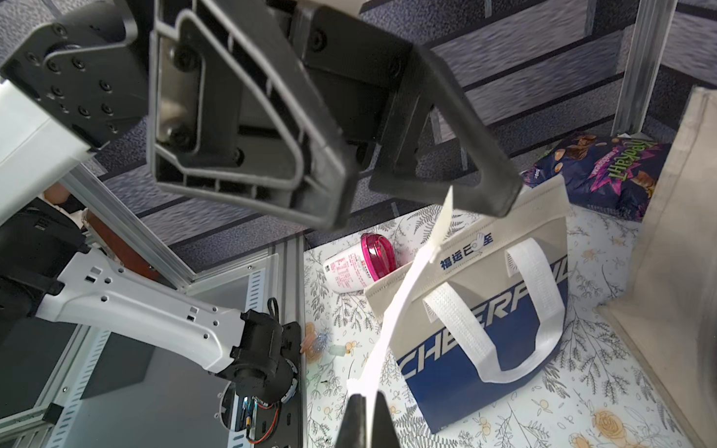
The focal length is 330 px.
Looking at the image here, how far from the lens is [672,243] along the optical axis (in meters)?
0.336

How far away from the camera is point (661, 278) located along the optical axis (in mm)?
363

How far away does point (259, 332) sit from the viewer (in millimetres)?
452

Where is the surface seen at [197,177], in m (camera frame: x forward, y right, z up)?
(0.113, -0.055, 0.015)

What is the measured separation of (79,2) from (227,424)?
59.3cm

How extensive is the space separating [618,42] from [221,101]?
0.748m

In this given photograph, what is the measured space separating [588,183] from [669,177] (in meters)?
0.245

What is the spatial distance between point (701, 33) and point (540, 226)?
0.501m

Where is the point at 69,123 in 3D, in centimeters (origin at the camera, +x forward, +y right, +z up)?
(19.8, -17.3, 5.6)

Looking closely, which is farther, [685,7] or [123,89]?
[685,7]

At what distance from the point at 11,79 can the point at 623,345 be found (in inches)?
24.44

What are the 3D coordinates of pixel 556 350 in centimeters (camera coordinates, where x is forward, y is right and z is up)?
(43.4, 26.4, -15.7)

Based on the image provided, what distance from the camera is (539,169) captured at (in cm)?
61.2

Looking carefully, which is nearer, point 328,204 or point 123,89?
point 328,204

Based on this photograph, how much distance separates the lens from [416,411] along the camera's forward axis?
1.461 ft

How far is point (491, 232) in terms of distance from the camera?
0.282 meters

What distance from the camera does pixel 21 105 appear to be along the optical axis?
192 mm

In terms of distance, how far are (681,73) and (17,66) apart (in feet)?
2.730

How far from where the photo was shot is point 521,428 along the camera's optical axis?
0.396 metres

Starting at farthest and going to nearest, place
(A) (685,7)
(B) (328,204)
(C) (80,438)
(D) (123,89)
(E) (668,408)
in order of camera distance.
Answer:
1. (C) (80,438)
2. (A) (685,7)
3. (E) (668,408)
4. (D) (123,89)
5. (B) (328,204)

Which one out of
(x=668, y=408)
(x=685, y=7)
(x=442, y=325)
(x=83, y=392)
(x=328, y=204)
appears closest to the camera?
(x=328, y=204)

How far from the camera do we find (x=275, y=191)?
9.7cm
